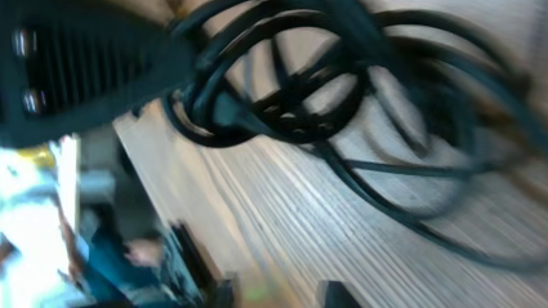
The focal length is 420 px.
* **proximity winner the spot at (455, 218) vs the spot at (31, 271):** The spot at (455, 218)
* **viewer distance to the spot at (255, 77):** 16 inches
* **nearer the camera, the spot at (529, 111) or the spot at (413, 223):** The spot at (529, 111)
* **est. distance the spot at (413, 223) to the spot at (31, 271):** 109 inches
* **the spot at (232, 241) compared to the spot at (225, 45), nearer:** The spot at (225, 45)
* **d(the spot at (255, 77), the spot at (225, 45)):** 10 inches
